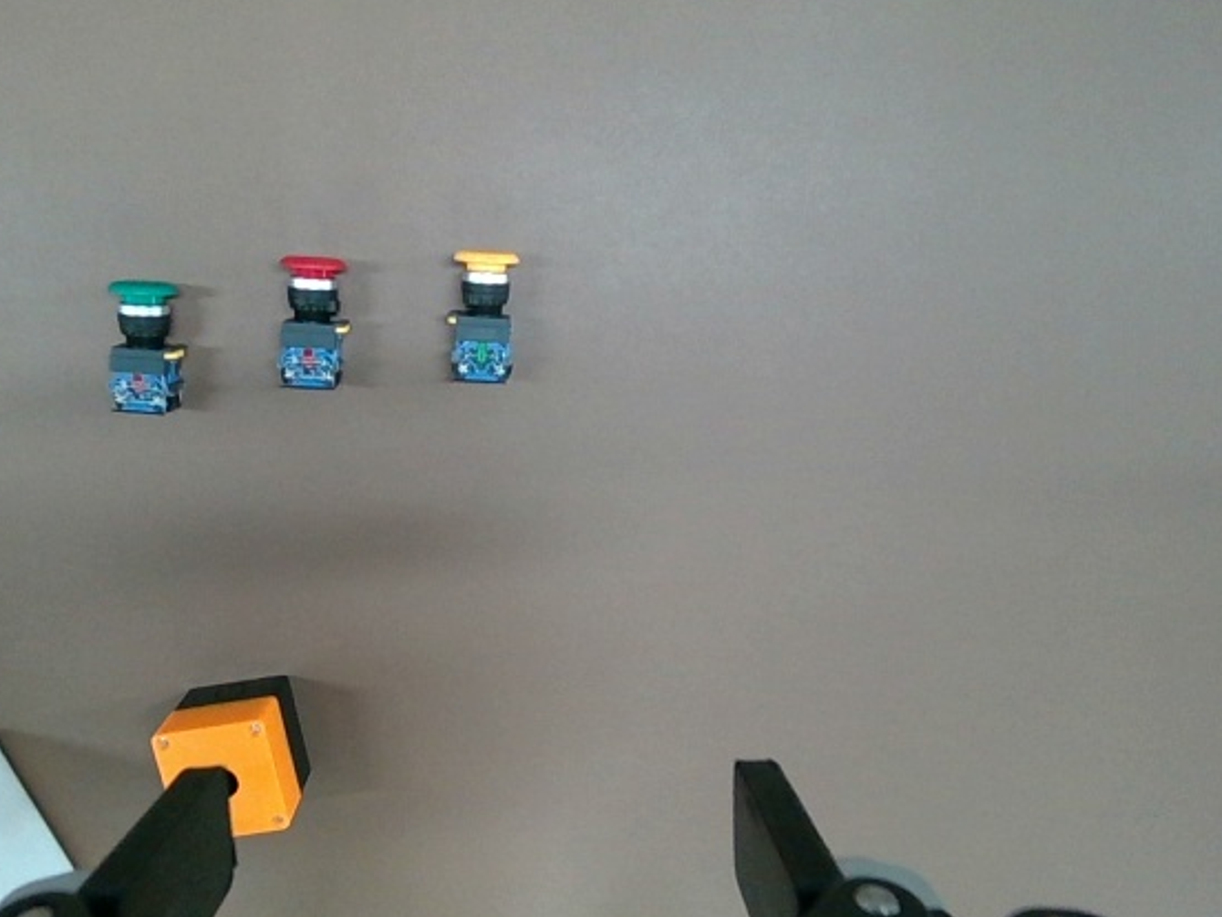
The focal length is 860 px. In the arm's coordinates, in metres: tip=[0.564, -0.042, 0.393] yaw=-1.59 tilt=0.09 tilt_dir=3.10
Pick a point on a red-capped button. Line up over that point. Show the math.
Red-capped button: at (299, 264)
Going straight down, the gripper lands at: (516, 435)
Offset right in the image ≈ -0.124 m
Offset up in the image ≈ 0.108 m
Image right, in the arm's axes = (cos(yaw), sin(yaw)) = (cos(-1.59), sin(-1.59)) = (-0.019, -1.000)
Image up, in the arm's axes = (-sin(yaw), cos(yaw)) = (1.000, -0.019)
Move = offset right × image right + offset up × image up = -0.124 × (-0.019, -1.000) + 0.108 × (1.000, -0.019) = (0.110, 0.122) m
Goal = tip + move = (0.564, -0.042) + (0.110, 0.122) = (0.674, 0.080) m
Length of the move = √(0.110² + 0.122²) = 0.164 m
Lined up before moving (within 0.02 m)? 0.164 ≥ 0.02, so no
